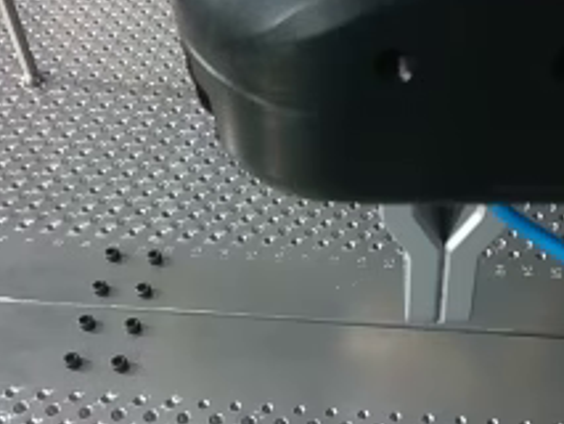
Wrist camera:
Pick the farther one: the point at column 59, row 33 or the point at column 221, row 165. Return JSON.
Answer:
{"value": "point at column 59, row 33"}
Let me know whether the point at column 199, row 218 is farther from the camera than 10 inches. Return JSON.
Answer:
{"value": true}
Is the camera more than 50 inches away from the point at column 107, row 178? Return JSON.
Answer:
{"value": false}
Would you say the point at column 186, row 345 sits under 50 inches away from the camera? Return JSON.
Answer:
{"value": true}
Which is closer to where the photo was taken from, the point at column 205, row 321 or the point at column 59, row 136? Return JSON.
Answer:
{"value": "point at column 205, row 321"}
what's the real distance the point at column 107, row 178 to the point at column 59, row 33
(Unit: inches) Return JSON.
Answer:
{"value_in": 8.3}
